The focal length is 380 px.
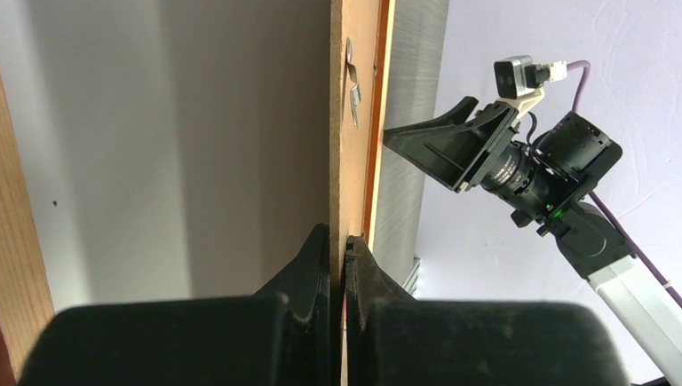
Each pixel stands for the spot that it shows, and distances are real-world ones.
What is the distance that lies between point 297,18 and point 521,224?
0.369m

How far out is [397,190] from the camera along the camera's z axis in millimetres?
574

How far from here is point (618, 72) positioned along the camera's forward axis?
1.957 ft

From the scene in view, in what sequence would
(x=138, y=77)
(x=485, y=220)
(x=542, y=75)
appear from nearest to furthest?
(x=138, y=77) → (x=542, y=75) → (x=485, y=220)

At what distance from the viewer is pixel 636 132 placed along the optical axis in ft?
1.995

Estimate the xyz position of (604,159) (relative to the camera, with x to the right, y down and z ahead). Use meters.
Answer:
(0.278, -0.036, 0.395)

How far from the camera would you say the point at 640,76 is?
0.586m

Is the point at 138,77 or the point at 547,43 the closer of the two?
the point at 138,77

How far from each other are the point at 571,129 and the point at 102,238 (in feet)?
1.408

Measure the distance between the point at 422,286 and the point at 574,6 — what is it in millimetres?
600

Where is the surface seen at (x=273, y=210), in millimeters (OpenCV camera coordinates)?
(-48, 13, 272)

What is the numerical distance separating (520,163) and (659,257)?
0.447m

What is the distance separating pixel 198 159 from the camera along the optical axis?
0.655ft

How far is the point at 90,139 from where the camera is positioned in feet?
0.483

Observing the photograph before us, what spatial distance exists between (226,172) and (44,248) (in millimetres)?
97

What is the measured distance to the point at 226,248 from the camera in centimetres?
23.3

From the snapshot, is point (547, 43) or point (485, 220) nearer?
point (547, 43)

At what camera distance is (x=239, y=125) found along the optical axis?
223 mm

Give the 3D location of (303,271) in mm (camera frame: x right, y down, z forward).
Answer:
(-10, 21, 102)

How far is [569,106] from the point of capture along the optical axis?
639mm

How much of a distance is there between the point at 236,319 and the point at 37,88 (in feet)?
0.458

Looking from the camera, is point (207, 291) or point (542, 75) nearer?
point (207, 291)

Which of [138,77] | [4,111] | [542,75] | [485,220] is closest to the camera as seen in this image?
[4,111]
